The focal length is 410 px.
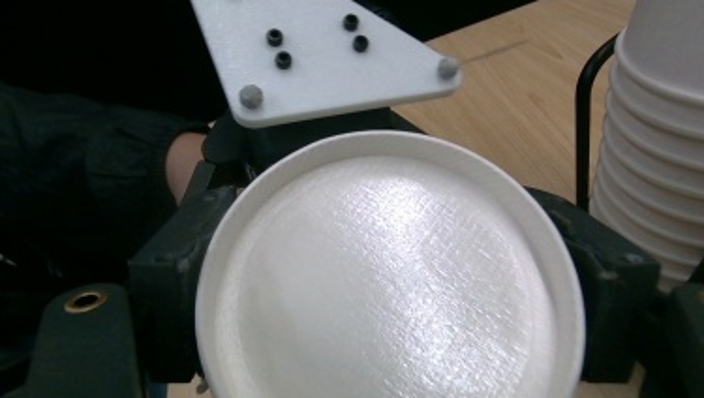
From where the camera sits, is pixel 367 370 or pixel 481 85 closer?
pixel 367 370

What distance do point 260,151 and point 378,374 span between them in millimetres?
85

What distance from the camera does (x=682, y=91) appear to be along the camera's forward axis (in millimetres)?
143

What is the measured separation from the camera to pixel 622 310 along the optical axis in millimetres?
72

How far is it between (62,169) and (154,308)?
22.8cm

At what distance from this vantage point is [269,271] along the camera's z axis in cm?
7.5

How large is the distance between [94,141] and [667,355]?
0.896 feet

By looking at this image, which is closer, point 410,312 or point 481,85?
point 410,312

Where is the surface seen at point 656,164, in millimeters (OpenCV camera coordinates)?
(123, -14, 167)

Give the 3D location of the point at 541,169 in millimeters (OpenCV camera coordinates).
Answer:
(145, -22, 316)

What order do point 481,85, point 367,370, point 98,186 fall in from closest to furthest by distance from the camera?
point 367,370 < point 98,186 < point 481,85

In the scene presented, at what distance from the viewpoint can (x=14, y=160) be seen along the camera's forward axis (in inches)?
9.37

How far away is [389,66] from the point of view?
11.0 cm

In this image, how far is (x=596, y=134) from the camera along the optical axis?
0.33 m

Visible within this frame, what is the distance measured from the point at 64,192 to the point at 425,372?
0.26m

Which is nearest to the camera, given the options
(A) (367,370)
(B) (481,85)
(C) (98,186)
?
(A) (367,370)

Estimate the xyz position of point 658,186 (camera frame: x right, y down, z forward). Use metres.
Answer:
(0.127, -0.005, 0.173)

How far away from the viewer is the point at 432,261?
77mm

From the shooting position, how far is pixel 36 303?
279mm

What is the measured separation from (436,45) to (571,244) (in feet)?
1.47

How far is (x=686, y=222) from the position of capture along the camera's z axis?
17.4 centimetres

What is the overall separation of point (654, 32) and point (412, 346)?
150 millimetres

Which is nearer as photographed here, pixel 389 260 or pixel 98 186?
pixel 389 260
